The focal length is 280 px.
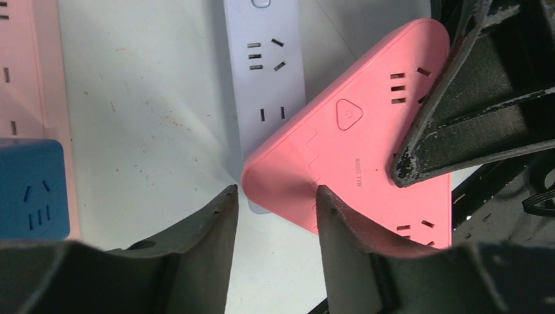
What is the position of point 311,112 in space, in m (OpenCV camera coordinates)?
(0.017, -0.025, 0.153)

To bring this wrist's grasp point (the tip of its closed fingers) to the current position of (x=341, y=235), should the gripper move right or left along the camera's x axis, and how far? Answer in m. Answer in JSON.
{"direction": "right", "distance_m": 0.021}

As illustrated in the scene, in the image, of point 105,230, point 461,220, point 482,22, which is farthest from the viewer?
point 461,220

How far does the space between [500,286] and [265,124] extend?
15.8 centimetres

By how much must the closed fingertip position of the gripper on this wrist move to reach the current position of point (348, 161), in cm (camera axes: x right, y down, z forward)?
(4.0, -1.7, 0.7)

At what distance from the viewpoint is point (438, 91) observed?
137 mm

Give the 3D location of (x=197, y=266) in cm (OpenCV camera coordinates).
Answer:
(-2.2, 3.0, 7.6)

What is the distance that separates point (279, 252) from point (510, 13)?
0.198 metres

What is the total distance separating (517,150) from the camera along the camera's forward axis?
131 mm

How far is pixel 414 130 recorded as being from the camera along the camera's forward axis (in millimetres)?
145

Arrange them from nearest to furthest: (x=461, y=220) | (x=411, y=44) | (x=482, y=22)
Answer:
1. (x=482, y=22)
2. (x=411, y=44)
3. (x=461, y=220)

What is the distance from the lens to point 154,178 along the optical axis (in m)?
0.196

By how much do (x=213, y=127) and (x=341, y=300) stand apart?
0.143m

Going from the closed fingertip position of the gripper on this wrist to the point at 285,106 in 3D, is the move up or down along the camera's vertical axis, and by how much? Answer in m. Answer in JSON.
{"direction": "up", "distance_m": 0.052}

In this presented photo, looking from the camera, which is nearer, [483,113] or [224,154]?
[483,113]

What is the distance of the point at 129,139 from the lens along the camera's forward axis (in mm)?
189

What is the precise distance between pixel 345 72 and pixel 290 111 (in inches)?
1.68

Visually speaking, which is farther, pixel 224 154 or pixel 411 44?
pixel 224 154

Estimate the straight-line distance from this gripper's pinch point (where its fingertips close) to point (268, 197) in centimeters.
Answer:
0.9

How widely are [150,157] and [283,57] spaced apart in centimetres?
11.2

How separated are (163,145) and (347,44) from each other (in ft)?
0.491

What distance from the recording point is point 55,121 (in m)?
0.164

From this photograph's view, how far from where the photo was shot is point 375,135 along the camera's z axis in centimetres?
15.4

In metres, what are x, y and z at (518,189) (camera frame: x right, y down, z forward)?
(0.212, 0.028, 0.248)

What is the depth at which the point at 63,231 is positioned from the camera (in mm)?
158

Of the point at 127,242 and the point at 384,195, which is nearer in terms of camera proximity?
the point at 384,195

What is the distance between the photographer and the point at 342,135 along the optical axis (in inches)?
6.04
